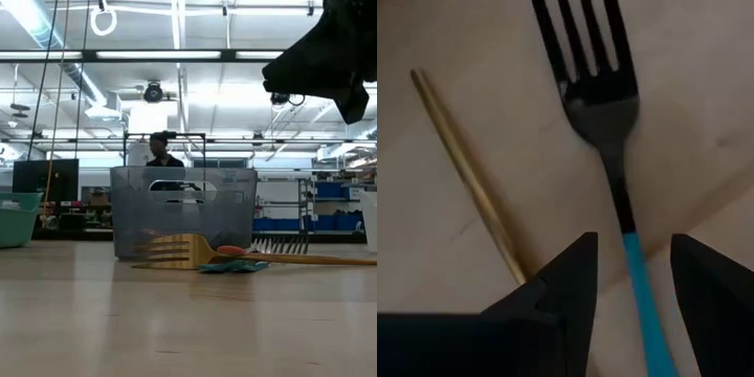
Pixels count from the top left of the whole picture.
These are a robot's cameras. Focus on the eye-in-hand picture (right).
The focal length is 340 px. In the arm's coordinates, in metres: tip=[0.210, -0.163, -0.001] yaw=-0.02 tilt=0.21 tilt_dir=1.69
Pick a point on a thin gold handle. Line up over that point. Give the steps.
Thin gold handle: at (470, 178)
Spot straight below the gripper: (636, 241)
Error right in the picture ≈ -0.060 m
Error up in the picture ≈ 0.023 m
Picture right, in the arm's axes = (cos(yaw), sin(yaw)) = (cos(-0.02), sin(-0.02)) = (1.000, -0.020)
Picture up, in the arm's axes = (-sin(yaw), cos(yaw)) = (0.020, 1.000)
Move = error right * picture right + error up * picture up = -0.060 * (1.000, -0.020) + 0.023 * (0.020, 1.000) = (-0.060, 0.024) m
Target = tip + move = (0.210, -0.163) + (-0.060, 0.024) = (0.150, -0.139) m
Length of the move = sqrt((-0.060)^2 + 0.024^2) = 0.065 m
Already lined up (within 0.02 m)? 0.065 >= 0.02, so no
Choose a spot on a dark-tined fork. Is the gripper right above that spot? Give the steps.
Dark-tined fork: at (603, 105)
Spot straight below the gripper: (636, 241)
Error right in the picture ≈ -0.012 m
Error up in the picture ≈ 0.048 m
Picture right, in the arm's axes = (cos(yaw), sin(yaw)) = (cos(-0.02), sin(-0.02)) = (1.000, -0.020)
Picture up, in the arm's axes = (-sin(yaw), cos(yaw)) = (0.020, 1.000)
Move = error right * picture right + error up * picture up = -0.012 * (1.000, -0.020) + 0.048 * (0.020, 1.000) = (-0.011, 0.048) m
Target = tip + move = (0.210, -0.163) + (-0.011, 0.048) = (0.199, -0.115) m
Length of the move = sqrt((-0.011)^2 + 0.048^2) = 0.049 m
Lined up (within 0.02 m)? 0.049 >= 0.02, so no
